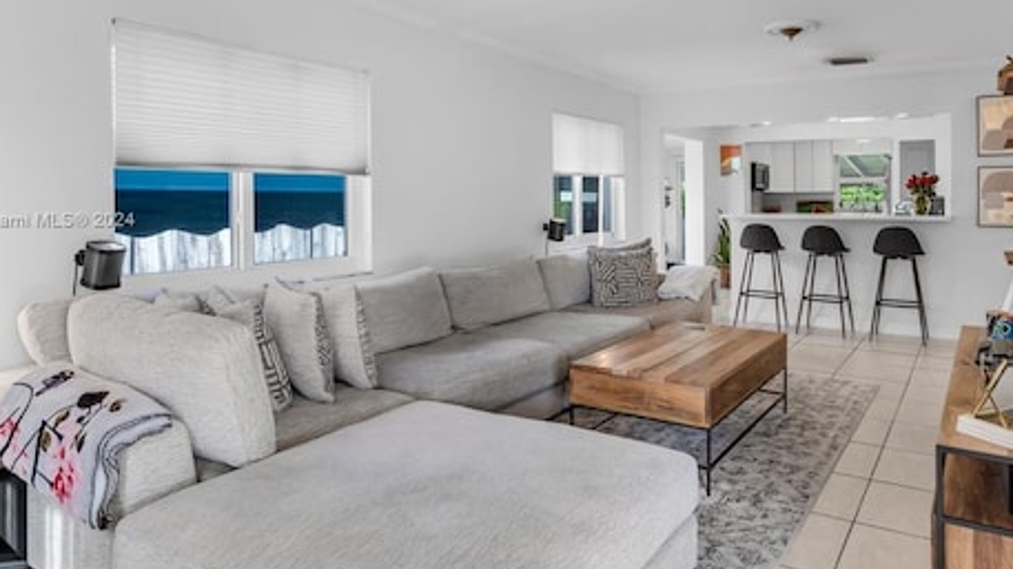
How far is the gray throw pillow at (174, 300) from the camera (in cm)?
271.3
